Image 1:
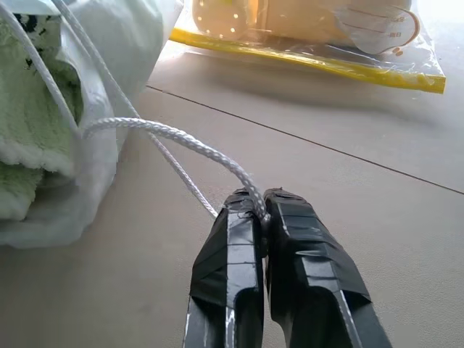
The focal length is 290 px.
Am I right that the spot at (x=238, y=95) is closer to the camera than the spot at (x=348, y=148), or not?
No.
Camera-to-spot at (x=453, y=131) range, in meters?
0.19
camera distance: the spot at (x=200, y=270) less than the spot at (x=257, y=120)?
Yes.
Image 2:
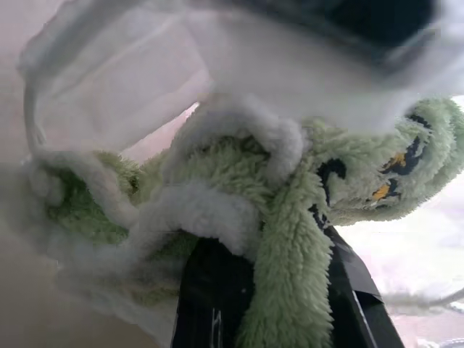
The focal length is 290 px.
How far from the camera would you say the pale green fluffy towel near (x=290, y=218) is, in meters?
0.06
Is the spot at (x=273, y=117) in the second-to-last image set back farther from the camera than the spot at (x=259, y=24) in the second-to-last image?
No.
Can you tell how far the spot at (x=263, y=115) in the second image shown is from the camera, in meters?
0.06
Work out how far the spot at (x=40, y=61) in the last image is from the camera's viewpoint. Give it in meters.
0.16
